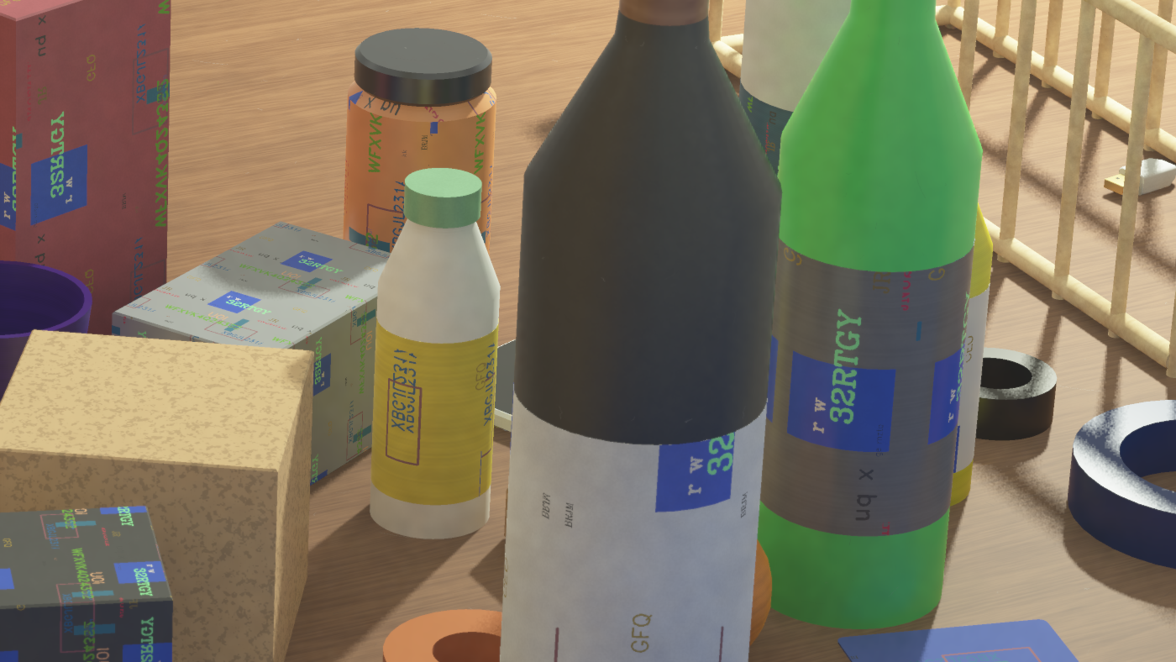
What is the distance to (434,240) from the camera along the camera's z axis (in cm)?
181.1

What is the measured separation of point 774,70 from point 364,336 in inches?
7.79

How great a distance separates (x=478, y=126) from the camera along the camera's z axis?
6.462 feet

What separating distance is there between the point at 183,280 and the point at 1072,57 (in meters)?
0.650

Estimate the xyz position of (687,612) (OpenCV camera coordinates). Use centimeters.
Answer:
(3.4, 9.7, 161.1)

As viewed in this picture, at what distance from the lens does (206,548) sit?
5.558 ft

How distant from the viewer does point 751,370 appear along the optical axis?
1.590m

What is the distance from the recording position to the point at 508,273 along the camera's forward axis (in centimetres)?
209.8

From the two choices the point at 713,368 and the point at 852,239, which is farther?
the point at 852,239

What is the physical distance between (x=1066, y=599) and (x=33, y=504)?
1.362 ft

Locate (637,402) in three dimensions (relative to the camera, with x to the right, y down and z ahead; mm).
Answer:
(17, 24, 1574)

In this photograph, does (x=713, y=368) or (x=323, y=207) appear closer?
(x=713, y=368)

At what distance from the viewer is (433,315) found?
181.3 cm

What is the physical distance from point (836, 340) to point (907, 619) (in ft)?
0.407

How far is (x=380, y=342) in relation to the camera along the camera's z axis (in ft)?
6.011

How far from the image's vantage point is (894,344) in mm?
1752

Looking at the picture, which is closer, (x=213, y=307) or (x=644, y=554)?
(x=644, y=554)
